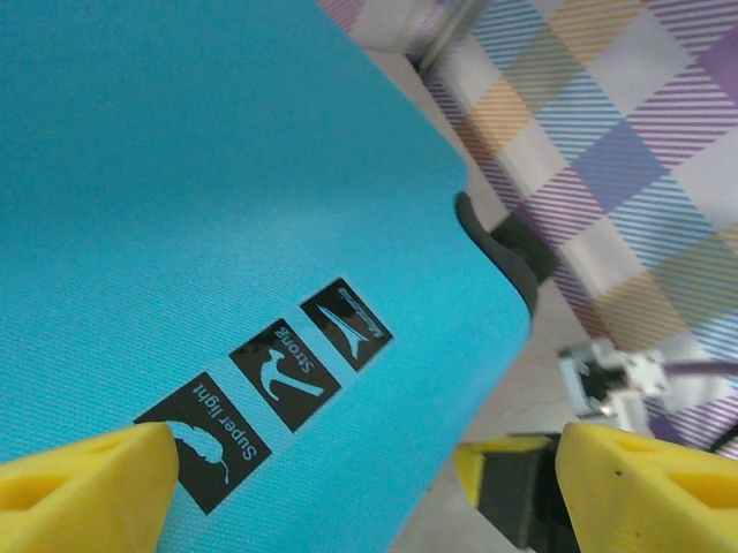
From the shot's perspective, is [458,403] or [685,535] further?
[458,403]

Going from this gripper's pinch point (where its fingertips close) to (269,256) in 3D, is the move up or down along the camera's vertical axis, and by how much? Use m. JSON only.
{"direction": "up", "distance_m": 0.042}

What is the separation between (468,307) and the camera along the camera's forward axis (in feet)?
0.566

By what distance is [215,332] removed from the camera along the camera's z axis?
0.125 meters

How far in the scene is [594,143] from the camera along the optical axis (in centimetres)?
60.1

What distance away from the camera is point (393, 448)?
0.133 metres

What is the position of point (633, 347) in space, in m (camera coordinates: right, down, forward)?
(0.370, 0.095, 0.612)

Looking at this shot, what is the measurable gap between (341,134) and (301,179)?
0.036 meters

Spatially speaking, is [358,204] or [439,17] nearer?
[358,204]

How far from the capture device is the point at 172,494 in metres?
0.095

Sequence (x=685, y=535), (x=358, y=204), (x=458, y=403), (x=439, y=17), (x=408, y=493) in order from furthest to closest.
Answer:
(x=439, y=17)
(x=358, y=204)
(x=458, y=403)
(x=408, y=493)
(x=685, y=535)

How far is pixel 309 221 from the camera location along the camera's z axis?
159mm

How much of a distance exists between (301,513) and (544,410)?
0.419 metres

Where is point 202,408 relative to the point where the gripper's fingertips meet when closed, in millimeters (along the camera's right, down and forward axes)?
(-41, -2, 21)

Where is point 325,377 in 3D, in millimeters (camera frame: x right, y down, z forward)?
(-11, 29, 133)

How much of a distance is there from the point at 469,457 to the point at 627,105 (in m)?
0.504

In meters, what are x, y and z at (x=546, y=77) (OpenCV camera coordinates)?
(0.258, -0.282, 0.633)

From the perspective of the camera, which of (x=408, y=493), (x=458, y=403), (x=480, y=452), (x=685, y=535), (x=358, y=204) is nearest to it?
(x=685, y=535)

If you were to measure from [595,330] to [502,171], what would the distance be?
10.90 inches

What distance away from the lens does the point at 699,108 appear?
0.510 metres

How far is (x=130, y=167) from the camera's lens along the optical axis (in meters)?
0.139

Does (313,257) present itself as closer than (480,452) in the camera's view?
Yes

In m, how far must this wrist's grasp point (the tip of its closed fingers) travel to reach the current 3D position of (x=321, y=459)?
0.034

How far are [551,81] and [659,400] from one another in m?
0.460

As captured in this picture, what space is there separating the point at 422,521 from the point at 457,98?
0.639m

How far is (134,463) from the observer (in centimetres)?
7.8

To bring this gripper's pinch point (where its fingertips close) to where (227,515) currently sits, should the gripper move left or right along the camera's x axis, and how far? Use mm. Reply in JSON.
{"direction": "left", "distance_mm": 32}
